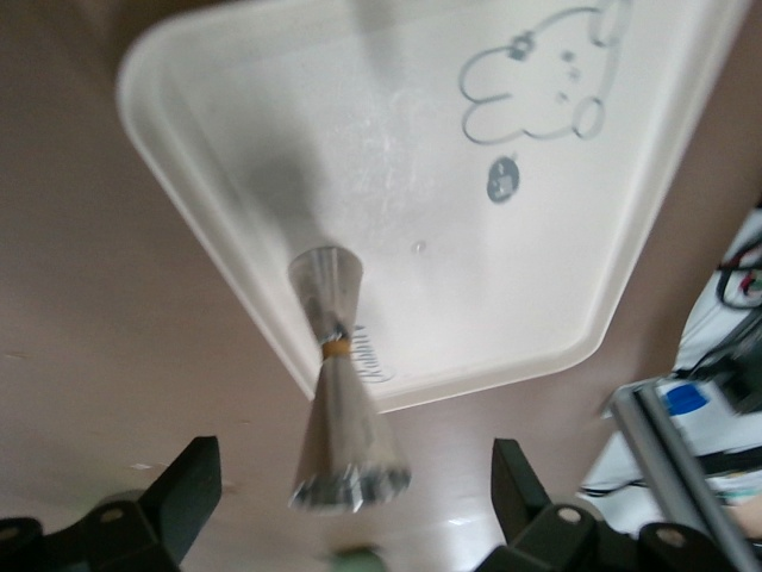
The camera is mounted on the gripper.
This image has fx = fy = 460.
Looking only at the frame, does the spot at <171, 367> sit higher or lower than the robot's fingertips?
Higher
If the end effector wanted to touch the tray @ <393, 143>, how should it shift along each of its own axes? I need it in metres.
Right: 0.014 metres, up: 0.121 metres, forward: 0.042 metres
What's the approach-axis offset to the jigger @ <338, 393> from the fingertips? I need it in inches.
1.0 inches
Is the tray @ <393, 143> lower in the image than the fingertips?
No
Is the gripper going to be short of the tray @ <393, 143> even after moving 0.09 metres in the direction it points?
No
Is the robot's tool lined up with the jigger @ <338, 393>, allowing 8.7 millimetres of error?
No
